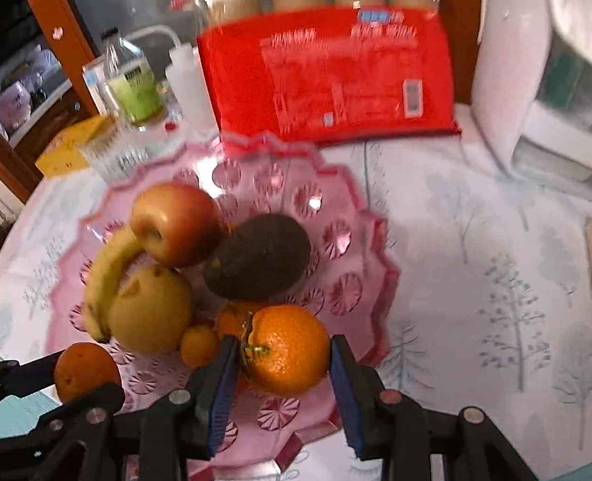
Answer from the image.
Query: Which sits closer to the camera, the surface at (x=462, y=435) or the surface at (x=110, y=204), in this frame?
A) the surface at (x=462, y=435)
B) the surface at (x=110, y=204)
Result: A)
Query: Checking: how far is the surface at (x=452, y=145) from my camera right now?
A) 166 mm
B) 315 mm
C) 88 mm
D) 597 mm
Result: B)
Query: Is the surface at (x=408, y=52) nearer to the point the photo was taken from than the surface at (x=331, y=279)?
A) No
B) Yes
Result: A)
